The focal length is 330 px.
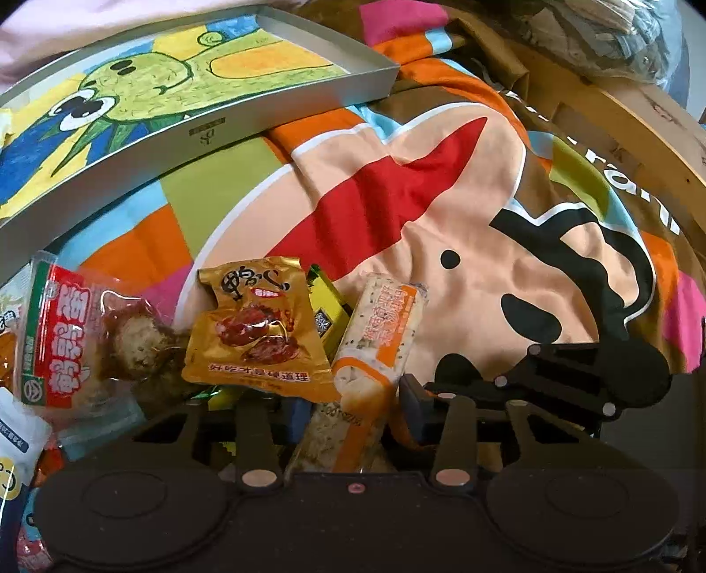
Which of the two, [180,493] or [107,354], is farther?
[107,354]

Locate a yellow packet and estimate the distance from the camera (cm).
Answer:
(324, 308), 18.3 cm

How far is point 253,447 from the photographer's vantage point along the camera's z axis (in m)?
0.070

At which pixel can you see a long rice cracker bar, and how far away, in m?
(379, 334), 0.169 m

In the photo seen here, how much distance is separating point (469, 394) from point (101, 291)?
19.3 cm

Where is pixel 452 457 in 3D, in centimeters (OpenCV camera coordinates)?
(2.2, 3.5, 6.7)

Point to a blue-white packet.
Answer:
[17,440]

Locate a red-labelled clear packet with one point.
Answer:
[58, 334]

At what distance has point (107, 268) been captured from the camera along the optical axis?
14.6cm

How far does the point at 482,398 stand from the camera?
0.523 ft

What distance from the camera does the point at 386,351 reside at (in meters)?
0.164

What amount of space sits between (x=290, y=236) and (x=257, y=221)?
22 mm

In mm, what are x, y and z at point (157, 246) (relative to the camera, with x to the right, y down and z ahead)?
(-113, -33, 160)

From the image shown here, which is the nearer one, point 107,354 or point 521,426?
point 521,426

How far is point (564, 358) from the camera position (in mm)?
150

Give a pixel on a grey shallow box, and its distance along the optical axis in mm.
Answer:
(247, 128), 184 mm

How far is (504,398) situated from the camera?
6.05 inches

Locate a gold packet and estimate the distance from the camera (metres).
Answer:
(251, 334), 0.145 metres

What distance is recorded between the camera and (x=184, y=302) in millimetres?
163

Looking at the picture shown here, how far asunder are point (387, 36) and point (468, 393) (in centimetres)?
33.1

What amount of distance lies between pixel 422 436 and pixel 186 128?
187 millimetres

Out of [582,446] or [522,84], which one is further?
[522,84]

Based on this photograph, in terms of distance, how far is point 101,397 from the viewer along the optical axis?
114mm
